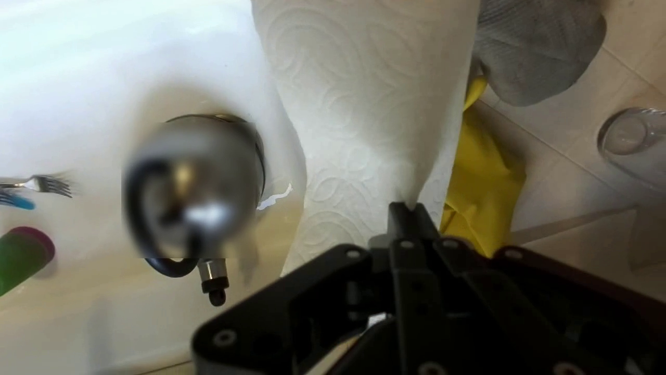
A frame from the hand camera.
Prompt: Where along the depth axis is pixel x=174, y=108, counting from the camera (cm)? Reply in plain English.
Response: Close to 55.9 centimetres.

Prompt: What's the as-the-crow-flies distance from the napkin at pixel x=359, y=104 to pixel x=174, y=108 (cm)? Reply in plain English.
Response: Best guess: 47.2 centimetres.

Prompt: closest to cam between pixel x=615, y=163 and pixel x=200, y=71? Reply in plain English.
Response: Pixel x=615, y=163 is closest.

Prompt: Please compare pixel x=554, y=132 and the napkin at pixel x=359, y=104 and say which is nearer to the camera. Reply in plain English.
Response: Pretty sure it's the napkin at pixel x=359, y=104.

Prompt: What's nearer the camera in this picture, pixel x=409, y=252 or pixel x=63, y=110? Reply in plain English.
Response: Pixel x=409, y=252 is the nearer one.

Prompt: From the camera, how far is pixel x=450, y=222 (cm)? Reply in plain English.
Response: That's 44.8 centimetres.

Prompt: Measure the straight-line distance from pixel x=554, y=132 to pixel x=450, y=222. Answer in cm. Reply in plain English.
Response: That's roughly 15.1 centimetres.

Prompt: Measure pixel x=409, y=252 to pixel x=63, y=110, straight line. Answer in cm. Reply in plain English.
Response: Estimated: 60.5 centimetres.

